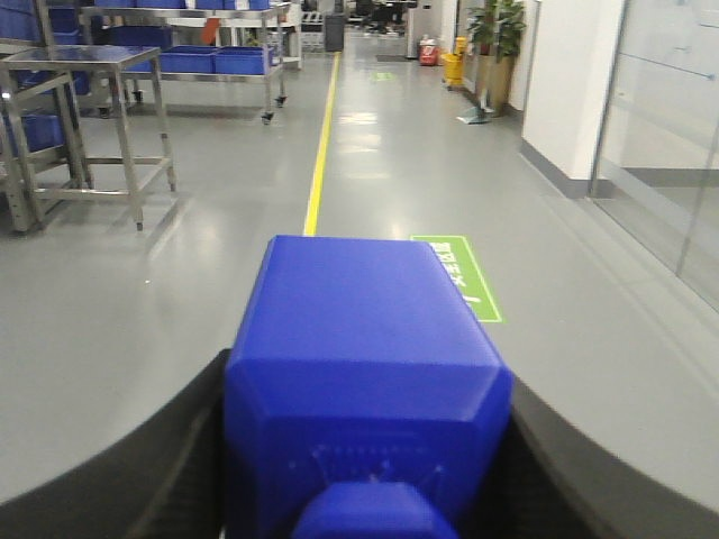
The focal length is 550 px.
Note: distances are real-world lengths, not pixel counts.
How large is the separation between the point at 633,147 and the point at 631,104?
8.18 inches

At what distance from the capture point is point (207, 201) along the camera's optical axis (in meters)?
3.012

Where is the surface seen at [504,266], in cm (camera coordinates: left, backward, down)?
(-62.8, -241.7, 6.3)

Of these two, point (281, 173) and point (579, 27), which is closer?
point (579, 27)

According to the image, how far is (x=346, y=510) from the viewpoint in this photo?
0.074 meters

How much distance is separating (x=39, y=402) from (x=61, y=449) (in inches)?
8.84

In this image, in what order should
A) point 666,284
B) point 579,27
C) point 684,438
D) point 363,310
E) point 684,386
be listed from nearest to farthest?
point 363,310
point 684,438
point 684,386
point 666,284
point 579,27

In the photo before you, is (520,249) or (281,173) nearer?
(520,249)

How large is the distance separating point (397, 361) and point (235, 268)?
229.3cm

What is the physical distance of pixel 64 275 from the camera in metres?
2.236

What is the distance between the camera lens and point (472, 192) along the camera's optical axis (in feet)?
10.679

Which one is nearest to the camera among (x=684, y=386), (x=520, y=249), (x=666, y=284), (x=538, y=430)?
(x=538, y=430)

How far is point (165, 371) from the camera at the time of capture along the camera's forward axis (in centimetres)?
171.8

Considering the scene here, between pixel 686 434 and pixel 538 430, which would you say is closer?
pixel 538 430

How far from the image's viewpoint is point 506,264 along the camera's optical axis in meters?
2.439

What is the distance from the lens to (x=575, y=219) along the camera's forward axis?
2925 millimetres

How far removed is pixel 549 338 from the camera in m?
1.938

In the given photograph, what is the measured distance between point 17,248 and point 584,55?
294.2 centimetres

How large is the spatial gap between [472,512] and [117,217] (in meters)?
2.974

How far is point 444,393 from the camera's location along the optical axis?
0.087 metres

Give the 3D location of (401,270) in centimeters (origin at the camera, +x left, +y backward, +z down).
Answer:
(-1.0, -12.8, 0.4)

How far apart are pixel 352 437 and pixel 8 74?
280.9 centimetres

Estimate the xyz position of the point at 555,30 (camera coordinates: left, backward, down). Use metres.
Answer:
(-1.182, -3.399, -1.343)
